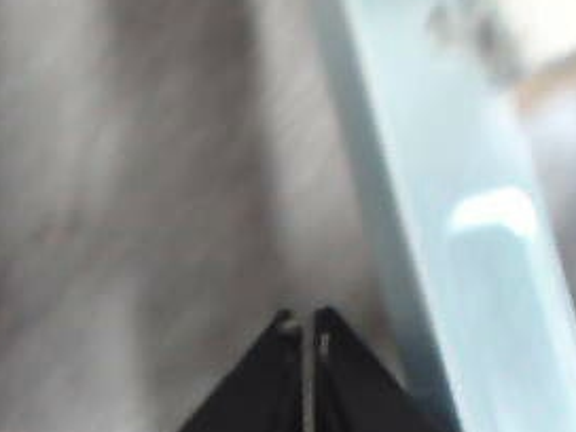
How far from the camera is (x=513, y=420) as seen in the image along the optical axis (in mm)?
153

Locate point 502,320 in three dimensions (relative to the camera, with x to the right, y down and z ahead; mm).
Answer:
(34, 17, 156)

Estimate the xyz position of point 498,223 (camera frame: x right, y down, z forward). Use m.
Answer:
(0.035, 0.001, 0.160)

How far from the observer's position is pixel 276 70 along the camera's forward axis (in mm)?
163

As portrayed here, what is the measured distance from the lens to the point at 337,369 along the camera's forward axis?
0.333 ft

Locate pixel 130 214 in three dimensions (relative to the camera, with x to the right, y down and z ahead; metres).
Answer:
(-0.023, 0.000, 0.143)

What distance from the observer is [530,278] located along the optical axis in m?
0.16

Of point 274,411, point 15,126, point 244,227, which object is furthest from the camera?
point 244,227

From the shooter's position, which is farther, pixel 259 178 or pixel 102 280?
pixel 259 178

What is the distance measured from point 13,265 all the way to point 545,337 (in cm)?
8.8

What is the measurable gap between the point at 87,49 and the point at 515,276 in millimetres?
79

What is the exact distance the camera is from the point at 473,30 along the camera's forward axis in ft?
0.53

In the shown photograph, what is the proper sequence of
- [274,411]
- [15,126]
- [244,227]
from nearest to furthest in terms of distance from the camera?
[274,411]
[15,126]
[244,227]

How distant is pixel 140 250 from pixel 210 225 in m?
0.01

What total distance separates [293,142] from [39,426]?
0.06 m

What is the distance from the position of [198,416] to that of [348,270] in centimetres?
8.2

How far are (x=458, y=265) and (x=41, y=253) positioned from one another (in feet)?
0.20

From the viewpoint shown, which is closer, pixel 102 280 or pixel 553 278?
pixel 102 280

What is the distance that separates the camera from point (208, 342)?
152mm

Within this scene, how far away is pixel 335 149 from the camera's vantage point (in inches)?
6.77

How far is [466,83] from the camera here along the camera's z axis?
15.8cm

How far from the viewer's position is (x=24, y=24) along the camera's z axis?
132mm
